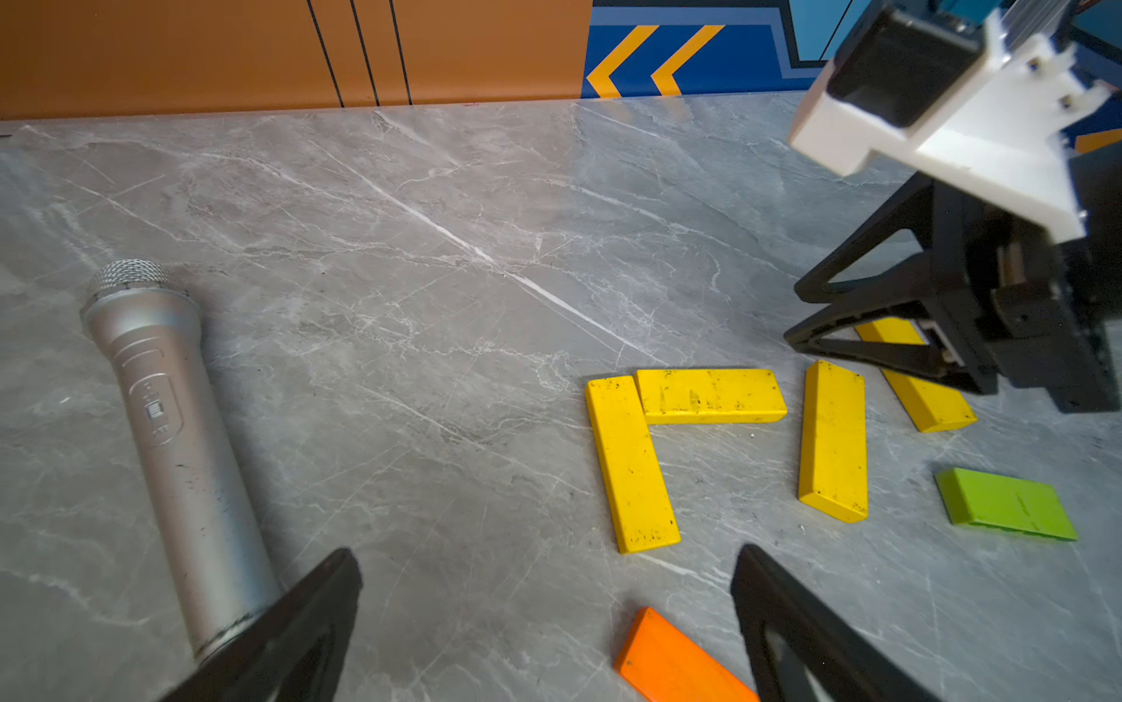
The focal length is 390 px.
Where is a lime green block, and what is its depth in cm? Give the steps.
Pixel: (987, 501)
Edge pixels: (1003, 530), (1010, 478)
Size in the image = sqrt((1010 - 1003)^2 + (530 - 478)^2) = 52 px
Real size: about 3.1 cm
Distance from the camera = focal length * real size / size in the image = 390 * 3.1 / 52 = 23.2 cm
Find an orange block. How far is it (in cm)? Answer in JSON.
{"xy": [664, 664], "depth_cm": 17.3}
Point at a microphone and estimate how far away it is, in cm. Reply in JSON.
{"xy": [142, 325], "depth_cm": 21.0}
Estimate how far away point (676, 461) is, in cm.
23.4
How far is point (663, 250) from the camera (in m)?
0.330
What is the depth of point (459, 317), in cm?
27.8
